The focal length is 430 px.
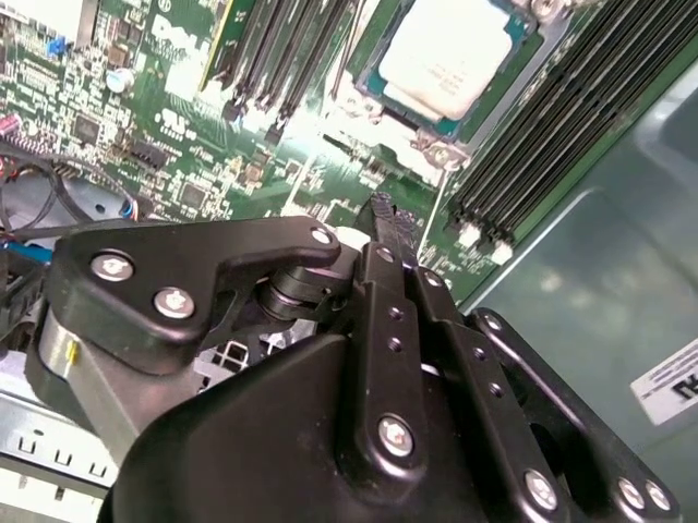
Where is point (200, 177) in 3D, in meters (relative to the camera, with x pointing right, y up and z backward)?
(-0.075, 0.042, -0.222)

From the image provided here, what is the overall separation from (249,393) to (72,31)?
191 mm

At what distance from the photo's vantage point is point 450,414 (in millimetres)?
83

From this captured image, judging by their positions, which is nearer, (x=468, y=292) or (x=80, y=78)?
(x=80, y=78)

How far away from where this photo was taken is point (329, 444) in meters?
0.065

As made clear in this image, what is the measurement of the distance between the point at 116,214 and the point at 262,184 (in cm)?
9.8

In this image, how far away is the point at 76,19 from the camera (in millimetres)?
176

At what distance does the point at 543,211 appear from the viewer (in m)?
0.217

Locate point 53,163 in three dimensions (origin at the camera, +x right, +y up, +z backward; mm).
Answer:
(-153, 50, -223)

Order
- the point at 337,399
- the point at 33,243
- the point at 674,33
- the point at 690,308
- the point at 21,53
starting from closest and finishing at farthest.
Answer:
the point at 337,399
the point at 690,308
the point at 674,33
the point at 21,53
the point at 33,243

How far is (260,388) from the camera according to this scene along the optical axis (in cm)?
6.8

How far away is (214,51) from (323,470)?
15.0cm

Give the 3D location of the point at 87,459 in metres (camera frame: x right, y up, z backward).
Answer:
(-0.139, -0.107, -0.229)

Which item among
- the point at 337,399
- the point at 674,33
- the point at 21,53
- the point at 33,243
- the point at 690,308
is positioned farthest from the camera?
the point at 33,243

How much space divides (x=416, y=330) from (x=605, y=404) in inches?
3.82

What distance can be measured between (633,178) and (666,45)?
0.054 meters

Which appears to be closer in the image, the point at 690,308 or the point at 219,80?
the point at 690,308

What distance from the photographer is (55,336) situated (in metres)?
0.071

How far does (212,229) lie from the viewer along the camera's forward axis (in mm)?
94

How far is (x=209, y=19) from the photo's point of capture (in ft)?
0.591

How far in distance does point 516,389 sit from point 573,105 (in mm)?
141

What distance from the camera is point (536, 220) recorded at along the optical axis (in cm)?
22.0
